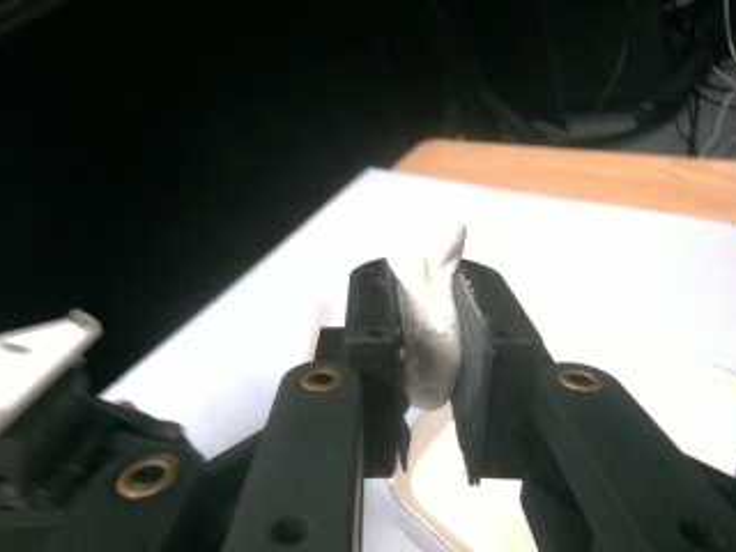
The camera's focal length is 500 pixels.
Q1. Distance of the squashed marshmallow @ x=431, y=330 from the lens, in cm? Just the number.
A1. 9.5

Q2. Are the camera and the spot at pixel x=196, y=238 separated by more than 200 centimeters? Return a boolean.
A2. False

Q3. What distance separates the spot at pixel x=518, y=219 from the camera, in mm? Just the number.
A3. 429

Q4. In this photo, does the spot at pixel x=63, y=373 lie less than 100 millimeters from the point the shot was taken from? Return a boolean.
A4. False

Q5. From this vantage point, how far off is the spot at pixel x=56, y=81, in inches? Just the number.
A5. 35.7

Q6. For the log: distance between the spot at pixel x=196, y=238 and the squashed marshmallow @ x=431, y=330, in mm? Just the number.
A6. 1097

